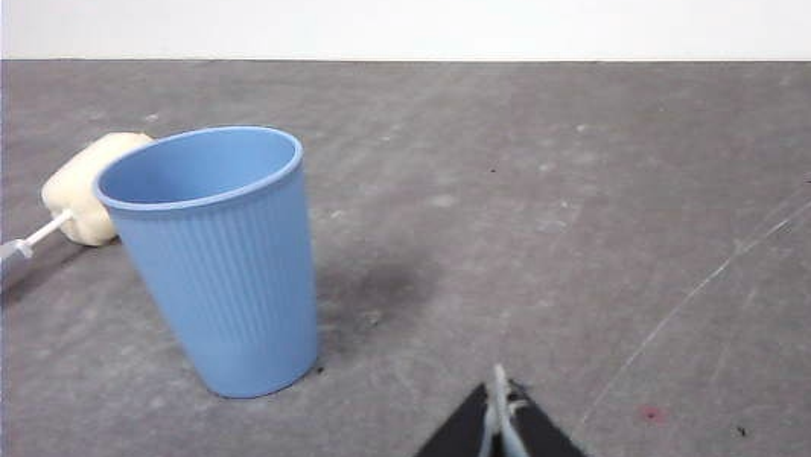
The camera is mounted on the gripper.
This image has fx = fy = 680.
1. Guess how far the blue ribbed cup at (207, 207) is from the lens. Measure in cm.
25.4 cm
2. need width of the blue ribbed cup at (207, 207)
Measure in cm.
7.0 cm
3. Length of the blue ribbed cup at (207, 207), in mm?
121 mm
